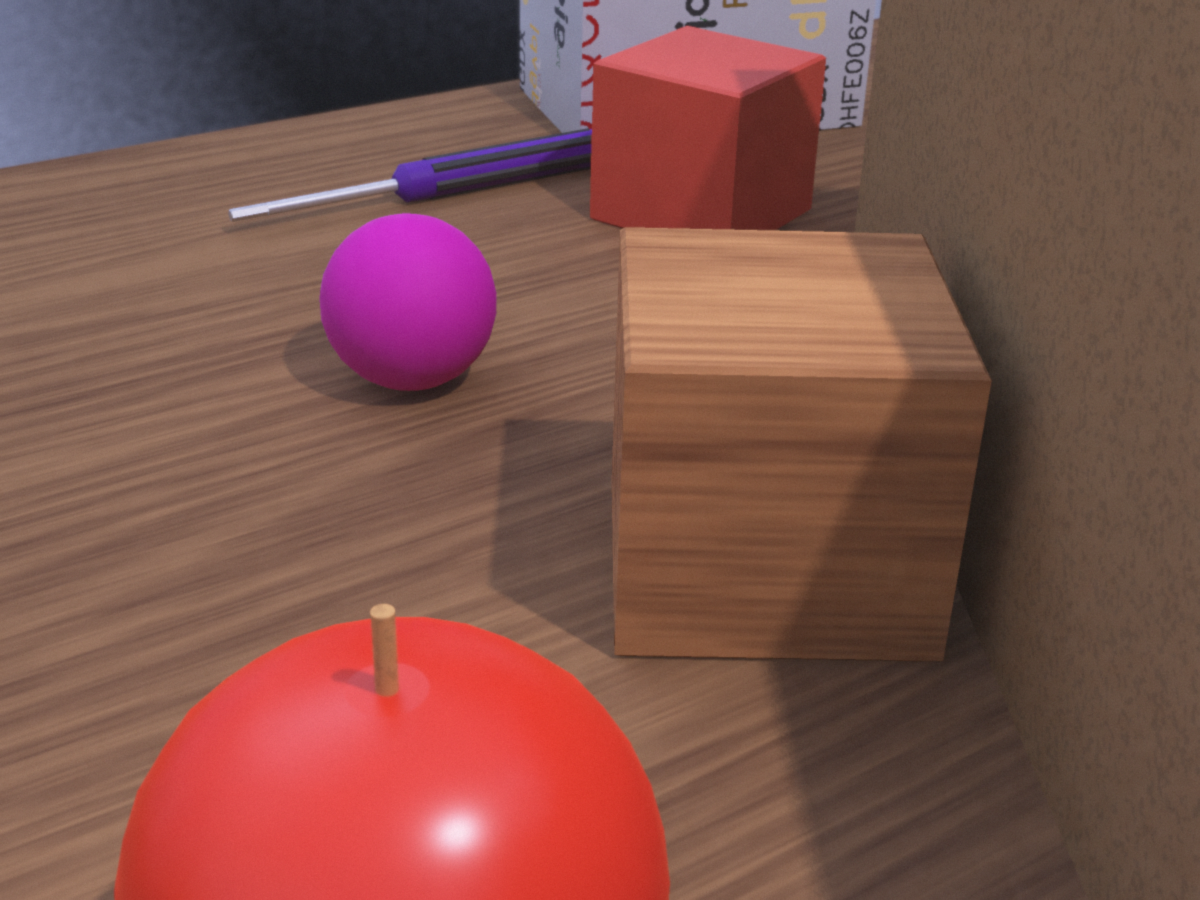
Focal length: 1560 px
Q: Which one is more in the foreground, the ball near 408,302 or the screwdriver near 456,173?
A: ball
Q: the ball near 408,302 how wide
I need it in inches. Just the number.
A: 1.4
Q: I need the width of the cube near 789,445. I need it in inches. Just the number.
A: 2.2
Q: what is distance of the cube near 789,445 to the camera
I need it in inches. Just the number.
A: 9.4
